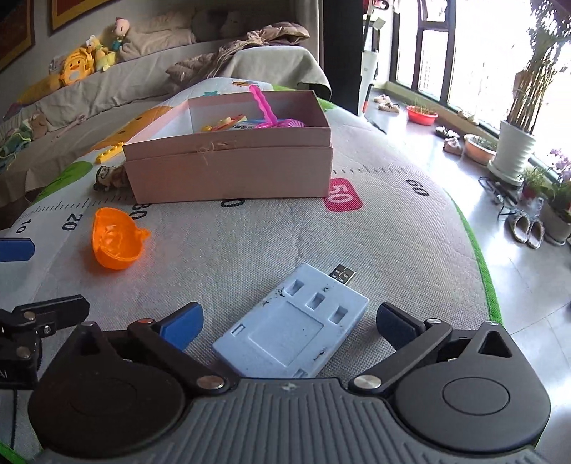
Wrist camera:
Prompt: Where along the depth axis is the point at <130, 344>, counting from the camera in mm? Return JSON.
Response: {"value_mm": 76}

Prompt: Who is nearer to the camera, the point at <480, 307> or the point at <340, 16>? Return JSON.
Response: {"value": "point at <480, 307>"}

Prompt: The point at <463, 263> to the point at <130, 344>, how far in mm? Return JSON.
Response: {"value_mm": 229}

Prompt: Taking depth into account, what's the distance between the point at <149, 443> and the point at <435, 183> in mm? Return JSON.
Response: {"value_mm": 354}

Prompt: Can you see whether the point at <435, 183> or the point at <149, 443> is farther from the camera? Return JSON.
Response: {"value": "point at <435, 183>"}

